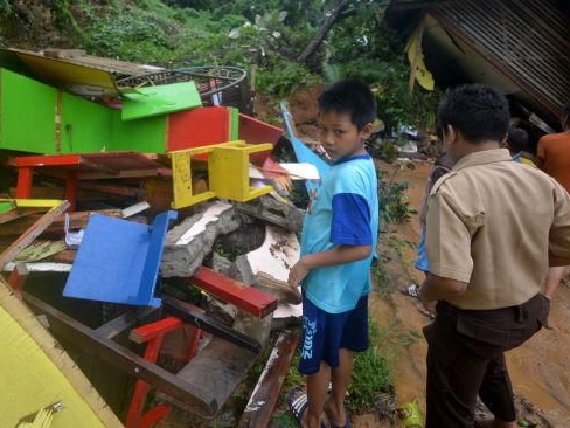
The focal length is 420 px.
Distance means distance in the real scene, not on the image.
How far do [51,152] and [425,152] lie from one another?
7.23 meters

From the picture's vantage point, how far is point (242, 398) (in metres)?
2.38

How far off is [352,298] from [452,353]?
0.46m

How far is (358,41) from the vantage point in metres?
9.35

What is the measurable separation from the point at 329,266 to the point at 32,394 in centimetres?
109

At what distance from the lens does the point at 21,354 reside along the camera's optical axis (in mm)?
1205

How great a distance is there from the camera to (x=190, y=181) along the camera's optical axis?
9.56ft

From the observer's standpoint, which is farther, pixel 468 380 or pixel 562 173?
pixel 562 173

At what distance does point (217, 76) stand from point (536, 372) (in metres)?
4.08

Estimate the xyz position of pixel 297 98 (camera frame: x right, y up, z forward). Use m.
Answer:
(0.23, 2.15, 7.92)

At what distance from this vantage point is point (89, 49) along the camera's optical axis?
25.3 ft

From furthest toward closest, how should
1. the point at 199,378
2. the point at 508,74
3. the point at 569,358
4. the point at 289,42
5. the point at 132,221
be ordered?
the point at 289,42 → the point at 508,74 → the point at 569,358 → the point at 132,221 → the point at 199,378

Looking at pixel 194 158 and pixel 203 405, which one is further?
pixel 194 158

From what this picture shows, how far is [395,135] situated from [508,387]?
6987 millimetres

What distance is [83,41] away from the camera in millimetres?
7567

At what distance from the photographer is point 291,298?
9.07 ft

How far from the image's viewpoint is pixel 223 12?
15667 millimetres

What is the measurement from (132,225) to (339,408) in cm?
153

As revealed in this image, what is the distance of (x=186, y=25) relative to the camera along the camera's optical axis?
42.7 feet

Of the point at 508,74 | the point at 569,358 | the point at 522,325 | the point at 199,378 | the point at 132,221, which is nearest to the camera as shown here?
the point at 522,325

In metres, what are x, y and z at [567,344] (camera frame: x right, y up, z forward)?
(2.28, -1.05, 3.36)

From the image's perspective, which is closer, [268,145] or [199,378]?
[199,378]

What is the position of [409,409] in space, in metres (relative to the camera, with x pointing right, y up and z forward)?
(0.73, -1.14, 2.45)
